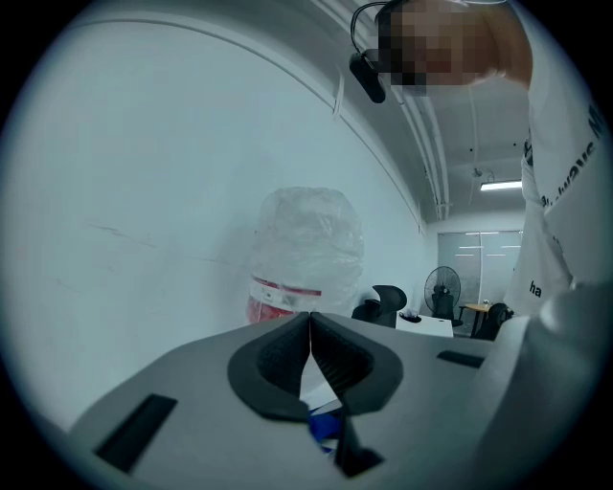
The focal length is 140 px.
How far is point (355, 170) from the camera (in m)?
0.80
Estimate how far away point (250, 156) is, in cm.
39.4
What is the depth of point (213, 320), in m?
0.31
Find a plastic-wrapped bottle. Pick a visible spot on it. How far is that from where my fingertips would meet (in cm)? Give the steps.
Where the fingertips would meet: at (317, 308), depth: about 11.0 cm
Plastic-wrapped bottle: at (307, 256), depth: about 22.6 cm
Ahead = object depth - fingertip depth = 22.6 - 11.0 = 11.6 cm
Right of the fingertips: about -0.8 cm
Down from the fingertips: about -3.2 cm
Straight-line distance = sqrt(ahead^2 + right^2 + down^2) = sqrt(11.6^2 + (-0.8)^2 + (-3.2)^2) = 12.1 cm
